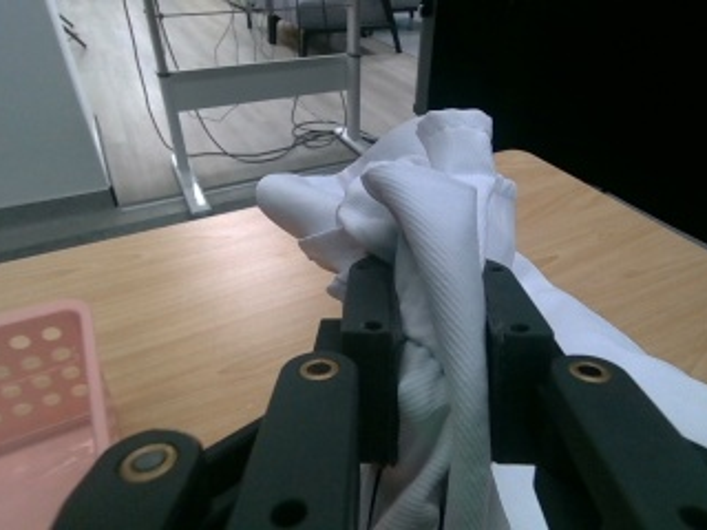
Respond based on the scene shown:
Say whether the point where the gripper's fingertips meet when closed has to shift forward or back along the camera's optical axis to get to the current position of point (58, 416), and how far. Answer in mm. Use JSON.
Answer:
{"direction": "forward", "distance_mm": 194}

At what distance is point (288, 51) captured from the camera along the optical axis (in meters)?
3.119

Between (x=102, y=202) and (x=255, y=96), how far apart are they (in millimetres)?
655

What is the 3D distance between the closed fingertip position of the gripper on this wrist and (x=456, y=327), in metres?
0.033

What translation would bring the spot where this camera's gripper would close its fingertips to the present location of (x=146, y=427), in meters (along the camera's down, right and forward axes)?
(0.095, -0.147, 0.198)

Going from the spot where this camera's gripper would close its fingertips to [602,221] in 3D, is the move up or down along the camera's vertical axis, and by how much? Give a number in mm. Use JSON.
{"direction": "up", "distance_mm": 54}

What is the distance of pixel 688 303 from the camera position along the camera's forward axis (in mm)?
400

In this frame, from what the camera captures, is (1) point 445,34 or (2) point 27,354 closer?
(2) point 27,354

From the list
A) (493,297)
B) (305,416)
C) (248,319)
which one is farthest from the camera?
(248,319)

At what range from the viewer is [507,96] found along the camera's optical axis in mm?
1331

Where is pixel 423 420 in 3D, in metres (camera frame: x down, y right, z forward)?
(0.027, 0.012, 0.081)

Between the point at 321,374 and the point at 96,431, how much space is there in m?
0.184

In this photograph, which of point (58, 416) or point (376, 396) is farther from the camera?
point (58, 416)

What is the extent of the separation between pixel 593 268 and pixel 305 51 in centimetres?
304.3

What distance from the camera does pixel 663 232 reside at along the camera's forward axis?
0.488 meters

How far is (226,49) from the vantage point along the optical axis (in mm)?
3116

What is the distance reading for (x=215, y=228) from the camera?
491mm

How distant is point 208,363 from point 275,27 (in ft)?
11.249

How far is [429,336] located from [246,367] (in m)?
0.285

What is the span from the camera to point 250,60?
297.3cm

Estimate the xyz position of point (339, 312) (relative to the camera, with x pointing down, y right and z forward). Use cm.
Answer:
(3.9, -1.1, 39.4)

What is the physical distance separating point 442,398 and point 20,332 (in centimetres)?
27.4

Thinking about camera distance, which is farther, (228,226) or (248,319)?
(228,226)

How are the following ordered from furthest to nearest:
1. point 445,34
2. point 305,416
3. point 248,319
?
1. point 445,34
2. point 248,319
3. point 305,416

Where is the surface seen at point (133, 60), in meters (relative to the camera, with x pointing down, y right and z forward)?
(-1.292, -1.382, 3.110)

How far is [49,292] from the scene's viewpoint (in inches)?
16.32

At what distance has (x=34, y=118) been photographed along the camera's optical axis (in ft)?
4.858
